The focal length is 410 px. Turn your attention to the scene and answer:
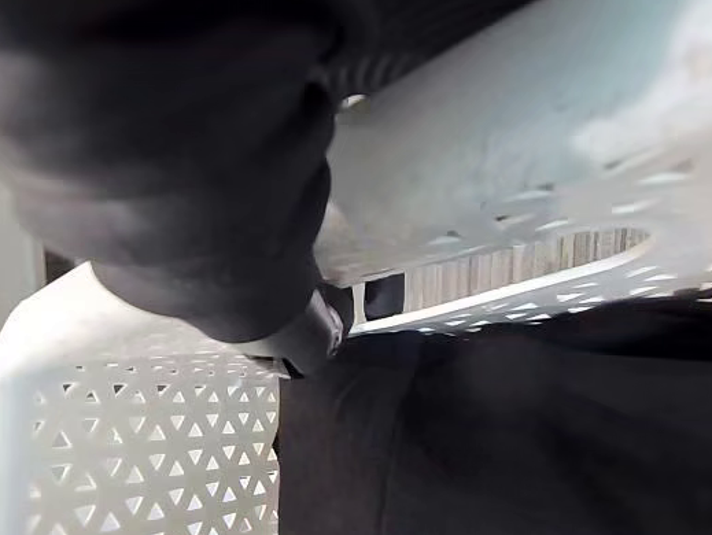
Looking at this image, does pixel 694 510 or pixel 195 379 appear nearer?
pixel 694 510

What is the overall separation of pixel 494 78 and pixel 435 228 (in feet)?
0.087

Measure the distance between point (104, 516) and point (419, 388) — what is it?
0.144m

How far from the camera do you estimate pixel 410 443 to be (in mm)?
180

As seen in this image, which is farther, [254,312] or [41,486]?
[41,486]

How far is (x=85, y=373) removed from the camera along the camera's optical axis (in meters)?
0.182

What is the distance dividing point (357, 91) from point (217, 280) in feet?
0.124

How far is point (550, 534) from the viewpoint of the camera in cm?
14.9

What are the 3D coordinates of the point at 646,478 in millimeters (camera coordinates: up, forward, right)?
(-74, 147, 102)

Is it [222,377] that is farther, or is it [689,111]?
[222,377]

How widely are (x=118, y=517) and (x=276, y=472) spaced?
79mm

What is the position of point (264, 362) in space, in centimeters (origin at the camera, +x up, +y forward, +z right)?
(-2.2, 9.5, -2.1)

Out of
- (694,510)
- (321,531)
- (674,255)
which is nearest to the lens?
(674,255)

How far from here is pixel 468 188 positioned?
0.224ft

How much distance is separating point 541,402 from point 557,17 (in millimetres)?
152

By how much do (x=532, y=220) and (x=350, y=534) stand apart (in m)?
0.167

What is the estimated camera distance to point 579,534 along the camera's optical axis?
0.479 ft

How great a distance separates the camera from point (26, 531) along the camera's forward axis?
0.162 meters

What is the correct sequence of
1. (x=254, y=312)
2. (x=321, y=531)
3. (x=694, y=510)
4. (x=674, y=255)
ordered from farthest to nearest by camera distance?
(x=321, y=531), (x=694, y=510), (x=674, y=255), (x=254, y=312)

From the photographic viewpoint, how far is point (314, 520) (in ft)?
0.624

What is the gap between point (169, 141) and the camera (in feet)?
0.141

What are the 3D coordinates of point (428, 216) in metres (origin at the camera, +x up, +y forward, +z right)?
(0.009, 0.075, 0.013)

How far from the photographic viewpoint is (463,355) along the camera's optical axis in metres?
0.191
